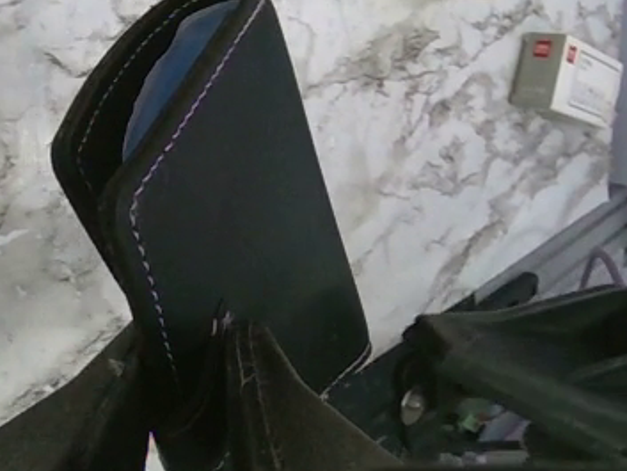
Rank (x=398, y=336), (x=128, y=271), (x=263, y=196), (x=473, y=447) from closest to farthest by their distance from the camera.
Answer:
(x=128, y=271)
(x=263, y=196)
(x=398, y=336)
(x=473, y=447)

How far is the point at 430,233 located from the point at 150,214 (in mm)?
455

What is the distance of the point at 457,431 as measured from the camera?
614 millimetres

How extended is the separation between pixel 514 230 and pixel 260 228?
53.8 cm

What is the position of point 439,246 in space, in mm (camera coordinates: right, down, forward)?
(90, 8, 575)

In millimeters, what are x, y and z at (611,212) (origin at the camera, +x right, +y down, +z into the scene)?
(294, -23, 803)

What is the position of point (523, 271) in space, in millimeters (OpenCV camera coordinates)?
(177, 30, 683)

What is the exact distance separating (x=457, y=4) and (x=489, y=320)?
371 millimetres

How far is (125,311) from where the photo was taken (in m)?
0.366

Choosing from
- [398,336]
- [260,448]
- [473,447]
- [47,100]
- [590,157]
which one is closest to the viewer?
[260,448]

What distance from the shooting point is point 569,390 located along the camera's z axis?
0.608ft

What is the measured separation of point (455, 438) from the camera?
0.615 m

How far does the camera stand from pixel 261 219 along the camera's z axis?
0.491 ft

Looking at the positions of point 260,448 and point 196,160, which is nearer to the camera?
point 260,448

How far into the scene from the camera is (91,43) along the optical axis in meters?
0.321

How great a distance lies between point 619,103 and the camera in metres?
0.803

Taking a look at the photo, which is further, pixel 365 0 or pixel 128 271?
pixel 365 0

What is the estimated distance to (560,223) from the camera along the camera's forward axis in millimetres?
724

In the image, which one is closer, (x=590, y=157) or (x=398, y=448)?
(x=398, y=448)

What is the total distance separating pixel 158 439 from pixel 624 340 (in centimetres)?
14.4

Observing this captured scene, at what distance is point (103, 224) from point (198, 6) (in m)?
0.049

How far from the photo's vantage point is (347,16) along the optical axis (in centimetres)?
44.2

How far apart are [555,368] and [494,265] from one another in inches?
18.24
